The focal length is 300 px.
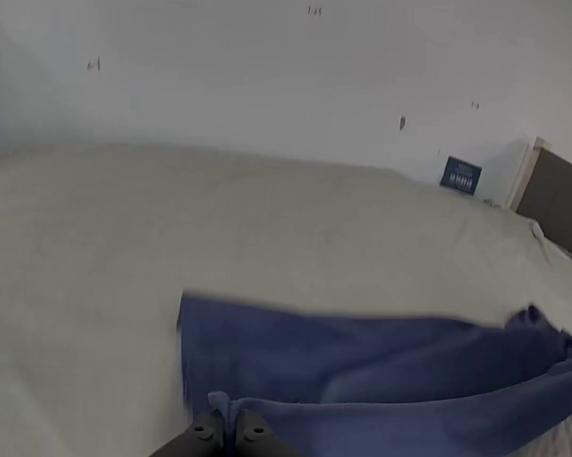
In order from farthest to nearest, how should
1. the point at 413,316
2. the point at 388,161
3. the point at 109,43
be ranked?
the point at 388,161, the point at 109,43, the point at 413,316

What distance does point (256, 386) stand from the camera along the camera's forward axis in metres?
0.219

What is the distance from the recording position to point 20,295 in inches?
9.47

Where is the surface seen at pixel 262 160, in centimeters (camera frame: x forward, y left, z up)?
(80.2, 5.8, 18.3)

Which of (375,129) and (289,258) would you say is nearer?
(289,258)

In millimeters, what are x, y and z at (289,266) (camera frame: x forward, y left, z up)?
(388, -6, -49)

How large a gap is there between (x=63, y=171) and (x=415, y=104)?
3.389 ft

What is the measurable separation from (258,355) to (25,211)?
468 mm

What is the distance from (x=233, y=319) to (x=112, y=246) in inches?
8.03

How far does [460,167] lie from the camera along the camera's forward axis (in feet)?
3.384

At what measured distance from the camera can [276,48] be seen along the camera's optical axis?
0.799m

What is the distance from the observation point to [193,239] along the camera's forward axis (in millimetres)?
398

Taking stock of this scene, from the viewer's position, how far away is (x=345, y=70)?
85.0 cm

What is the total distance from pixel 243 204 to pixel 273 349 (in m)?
0.312

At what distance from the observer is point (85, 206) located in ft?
1.414

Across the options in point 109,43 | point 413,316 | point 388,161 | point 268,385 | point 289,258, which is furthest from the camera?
point 388,161

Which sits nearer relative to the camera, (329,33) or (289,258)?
(289,258)

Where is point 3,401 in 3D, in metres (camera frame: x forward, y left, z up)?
(0.141, 0.231, -0.136)

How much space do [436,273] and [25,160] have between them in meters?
0.987

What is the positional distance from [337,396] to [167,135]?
89.1 cm

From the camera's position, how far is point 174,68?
78.6 centimetres

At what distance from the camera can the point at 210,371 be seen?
22.4 centimetres

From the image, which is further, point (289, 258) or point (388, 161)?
point (388, 161)
